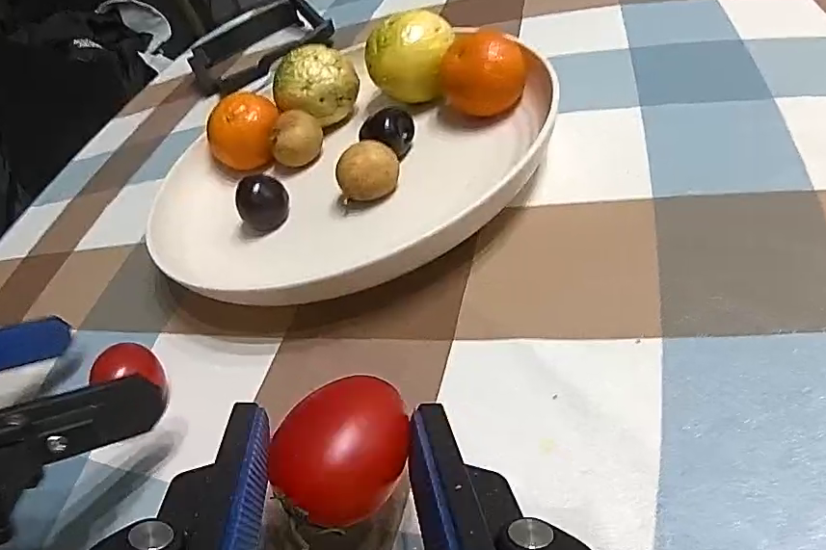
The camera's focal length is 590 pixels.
In reality, the tan round fruit @ (369, 168) is 26 mm wide.
The distance from the camera to the tan round fruit @ (369, 168) comes out to 236 mm.
